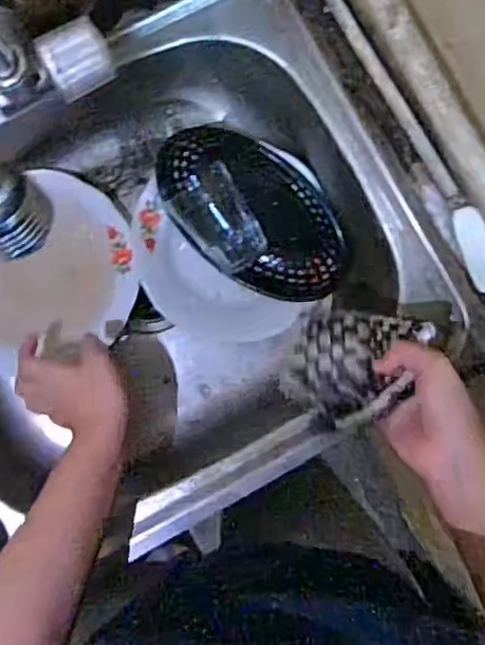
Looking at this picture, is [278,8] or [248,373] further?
[248,373]

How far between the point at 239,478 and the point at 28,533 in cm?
19.1

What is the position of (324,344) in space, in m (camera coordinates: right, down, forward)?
(0.062, 0.016, 0.502)

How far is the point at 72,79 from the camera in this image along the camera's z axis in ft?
1.35

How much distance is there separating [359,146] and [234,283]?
190mm

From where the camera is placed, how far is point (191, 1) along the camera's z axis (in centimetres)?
56.9

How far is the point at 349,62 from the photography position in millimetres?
584

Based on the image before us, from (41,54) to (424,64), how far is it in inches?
10.43

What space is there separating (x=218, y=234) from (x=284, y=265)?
0.253ft

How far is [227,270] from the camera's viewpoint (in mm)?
670

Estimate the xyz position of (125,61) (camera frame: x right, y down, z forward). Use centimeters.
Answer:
(-10.4, -23.1, 55.4)

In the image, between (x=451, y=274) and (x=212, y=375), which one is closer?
(x=451, y=274)

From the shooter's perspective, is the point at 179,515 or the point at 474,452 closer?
the point at 474,452

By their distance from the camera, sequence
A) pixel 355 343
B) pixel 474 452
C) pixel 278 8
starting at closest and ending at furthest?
pixel 474 452, pixel 355 343, pixel 278 8

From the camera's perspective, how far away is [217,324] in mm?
690

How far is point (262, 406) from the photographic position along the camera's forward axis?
702 mm

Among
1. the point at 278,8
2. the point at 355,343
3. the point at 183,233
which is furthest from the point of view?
the point at 183,233

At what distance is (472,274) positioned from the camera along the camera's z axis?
590 millimetres

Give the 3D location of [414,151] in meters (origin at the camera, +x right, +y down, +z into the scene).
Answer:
(0.153, -0.154, 0.586)

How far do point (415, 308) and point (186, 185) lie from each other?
251mm

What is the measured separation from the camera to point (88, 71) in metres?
0.41

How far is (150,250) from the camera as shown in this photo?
66.0cm

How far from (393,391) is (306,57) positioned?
1.014 feet
